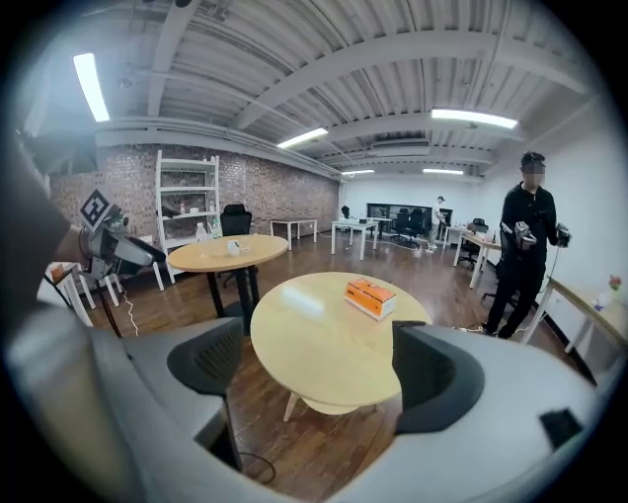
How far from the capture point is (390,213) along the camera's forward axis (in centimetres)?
514.5

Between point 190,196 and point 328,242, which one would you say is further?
point 328,242

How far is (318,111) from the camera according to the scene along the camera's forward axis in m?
2.142

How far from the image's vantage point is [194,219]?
7.771 feet

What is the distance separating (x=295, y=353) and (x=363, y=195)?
20.353 feet

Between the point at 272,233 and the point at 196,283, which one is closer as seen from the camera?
the point at 196,283

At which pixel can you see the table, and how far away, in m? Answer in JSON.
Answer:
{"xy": [324, 345], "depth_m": 0.342}

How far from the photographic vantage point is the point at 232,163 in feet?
8.959

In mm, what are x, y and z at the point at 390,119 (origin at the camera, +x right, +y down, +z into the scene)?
(1464, -2514, 2046)

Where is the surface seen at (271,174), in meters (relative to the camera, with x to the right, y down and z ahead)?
(-1.153, -2.055, 3.613)

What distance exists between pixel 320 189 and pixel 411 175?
338.2 centimetres

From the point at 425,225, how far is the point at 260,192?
506.6 cm

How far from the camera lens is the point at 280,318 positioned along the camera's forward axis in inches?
17.10

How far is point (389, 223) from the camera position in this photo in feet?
16.900

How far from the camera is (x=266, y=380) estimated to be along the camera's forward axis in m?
0.753

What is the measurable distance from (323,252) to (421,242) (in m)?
3.495

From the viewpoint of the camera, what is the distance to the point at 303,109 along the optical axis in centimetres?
208.3

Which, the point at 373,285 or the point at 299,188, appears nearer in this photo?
the point at 373,285
